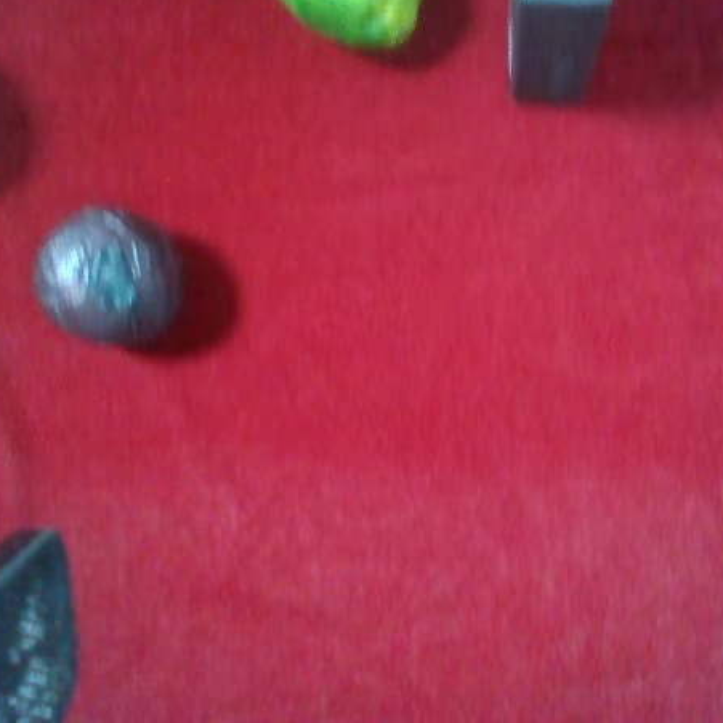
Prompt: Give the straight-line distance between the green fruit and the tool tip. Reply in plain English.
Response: My estimate: 33.0cm.

